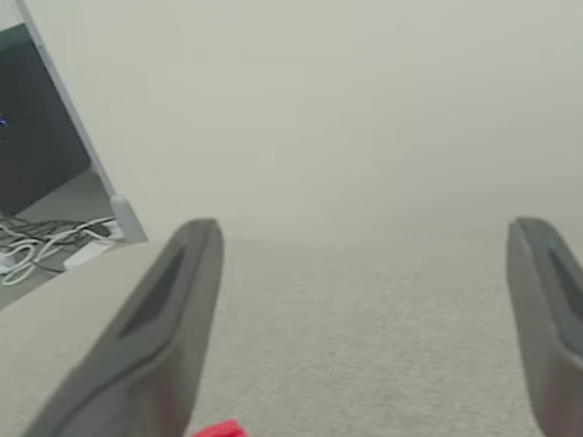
For this image, determine the depth of point x=439, y=301. Tell me briefly.
=> Approximately 16.0 in.
How far apart are point x=458, y=293 and point x=439, y=301 in real space, point to point? Tell me briefly.
=> 0.5 in
point x=559, y=329 vs point x=458, y=293, which is further away
Answer in a sentence.
=> Point x=458, y=293 is deeper.
what is distance of point x=73, y=433 to the camera
Tell me briefly.
=> Close to 2.8 in.
